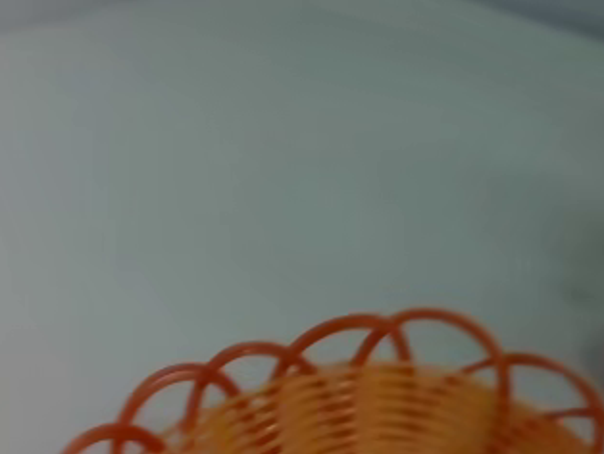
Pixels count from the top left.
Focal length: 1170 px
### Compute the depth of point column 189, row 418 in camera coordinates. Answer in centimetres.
28.8 centimetres.

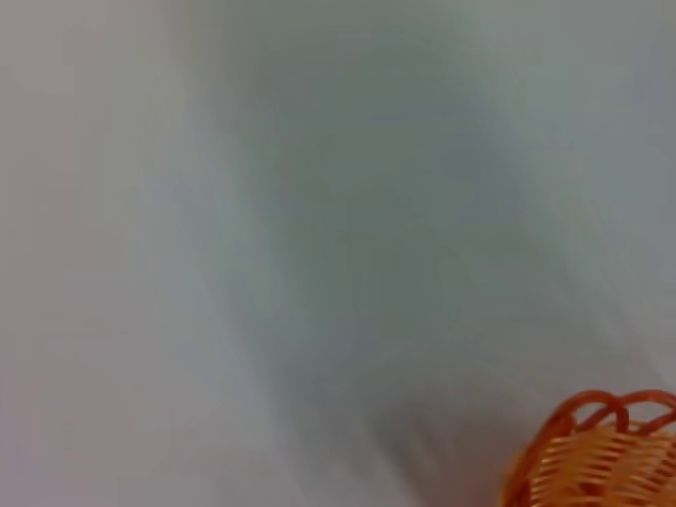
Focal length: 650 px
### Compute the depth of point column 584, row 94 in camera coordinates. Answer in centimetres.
28.8 centimetres.

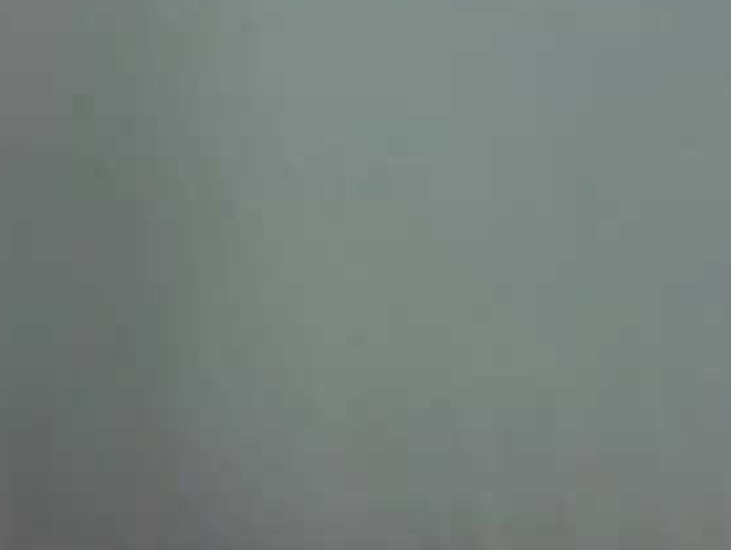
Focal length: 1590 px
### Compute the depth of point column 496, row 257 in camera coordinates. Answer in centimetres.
32.3 centimetres.

